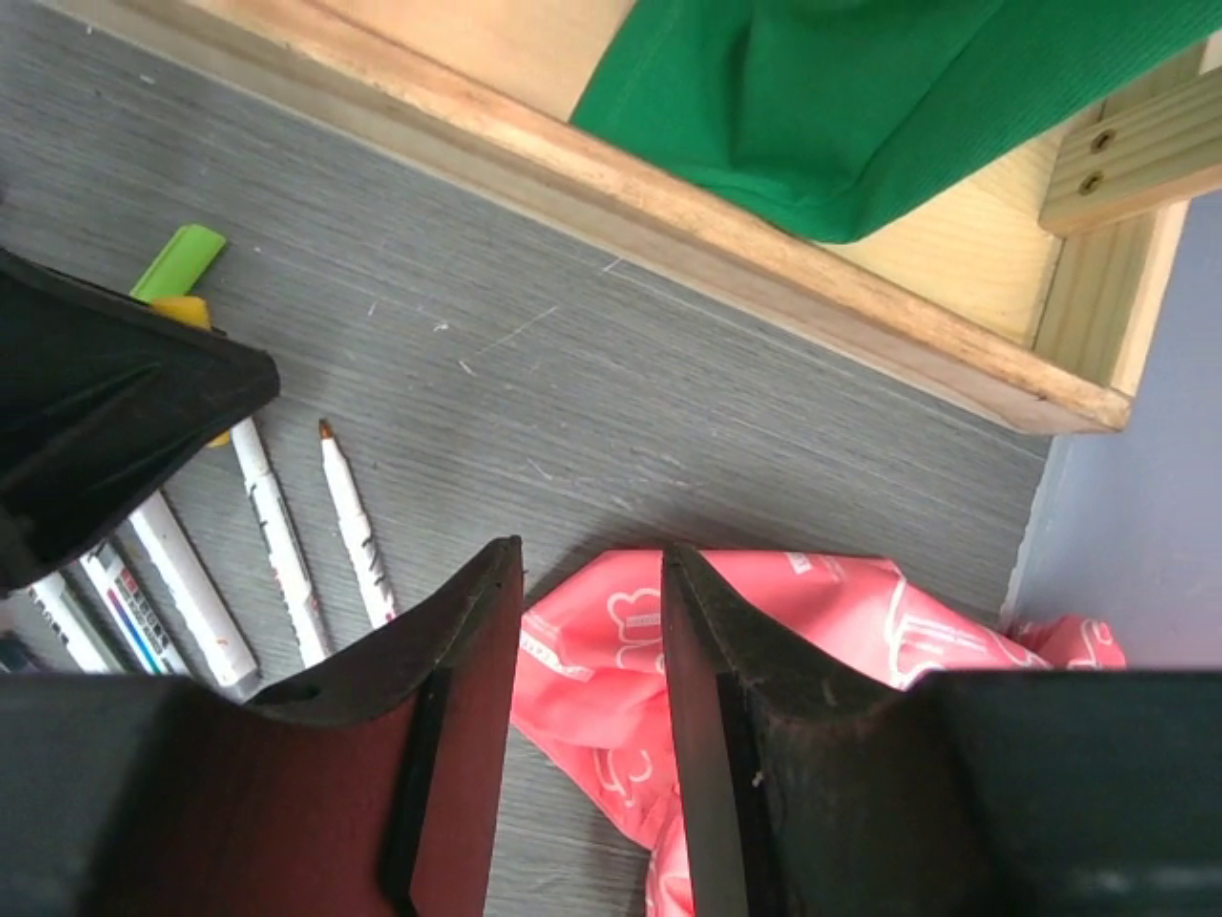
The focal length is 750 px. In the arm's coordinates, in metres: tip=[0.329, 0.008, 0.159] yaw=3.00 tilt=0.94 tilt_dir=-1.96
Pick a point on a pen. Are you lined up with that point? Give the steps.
Pen: pixel (354, 524)
Where the gripper would land, going straight down: (479, 522)
Offset right in the picture ≈ -0.046 m
Offset up in the picture ≈ 0.001 m
Picture right, in the arm's axes = (cos(yaw), sin(yaw)) = (cos(3.00), sin(3.00)) = (-0.990, 0.141)
Picture up, in the arm's axes = (-sin(yaw), cos(yaw)) = (-0.141, -0.990)
Move = offset right · picture right + offset up · picture up = -0.046 · (-0.990, 0.141) + 0.001 · (-0.141, -0.990) = (0.045, -0.007) m
New position = tip + move = (0.329, 0.008) + (0.045, -0.007) = (0.374, 0.001) m
Length of the move = √(0.045² + (-0.007)²) = 0.046 m
Lined up (within 0.02 m)? 0.046 ≥ 0.02, so no
